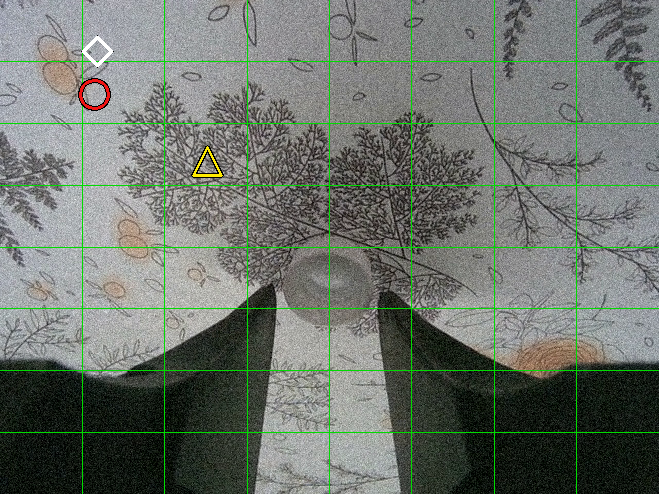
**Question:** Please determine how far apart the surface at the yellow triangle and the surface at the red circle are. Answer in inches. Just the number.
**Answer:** 1.5

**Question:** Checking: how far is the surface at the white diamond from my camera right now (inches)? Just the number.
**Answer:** 4.7

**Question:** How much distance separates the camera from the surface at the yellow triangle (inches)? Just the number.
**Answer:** 5.3

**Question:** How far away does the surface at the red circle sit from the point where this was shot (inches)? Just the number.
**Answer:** 4.9

